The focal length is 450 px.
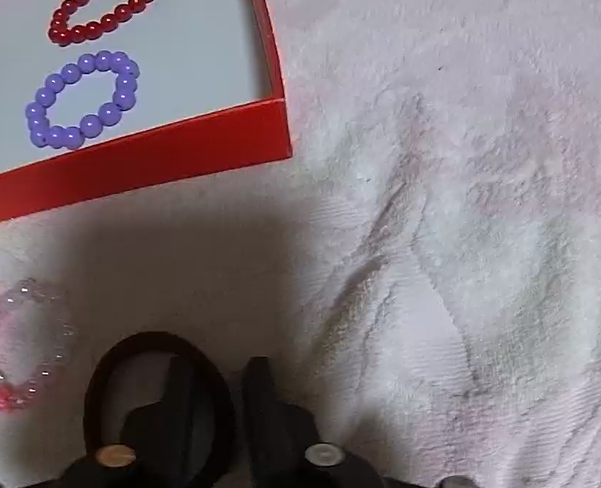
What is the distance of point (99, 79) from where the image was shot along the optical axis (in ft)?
0.603

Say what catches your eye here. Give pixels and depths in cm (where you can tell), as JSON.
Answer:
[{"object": "dark hair tie", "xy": [121, 354]}, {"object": "towel", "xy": [494, 149], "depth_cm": 16.0}, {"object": "red box", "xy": [132, 172], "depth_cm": 14.7}]

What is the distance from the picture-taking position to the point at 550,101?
0.172 m

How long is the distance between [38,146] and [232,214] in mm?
98

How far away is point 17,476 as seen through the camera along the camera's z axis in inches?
4.35

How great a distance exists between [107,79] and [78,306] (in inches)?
4.32

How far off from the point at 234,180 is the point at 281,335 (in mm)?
58

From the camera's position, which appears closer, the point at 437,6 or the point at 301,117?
the point at 301,117

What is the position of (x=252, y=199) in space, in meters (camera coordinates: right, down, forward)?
(-0.016, -0.015, 0.152)

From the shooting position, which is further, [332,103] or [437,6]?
[437,6]

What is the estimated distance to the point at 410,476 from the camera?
0.356ft

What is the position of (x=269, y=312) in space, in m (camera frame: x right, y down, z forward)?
(-0.009, 0.021, 0.133)

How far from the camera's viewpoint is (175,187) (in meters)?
0.155

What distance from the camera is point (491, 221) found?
5.70 inches

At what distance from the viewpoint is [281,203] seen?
5.92 inches

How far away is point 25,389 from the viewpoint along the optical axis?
12.4 centimetres

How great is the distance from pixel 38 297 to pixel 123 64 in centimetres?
11.0

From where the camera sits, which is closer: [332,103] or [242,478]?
[242,478]
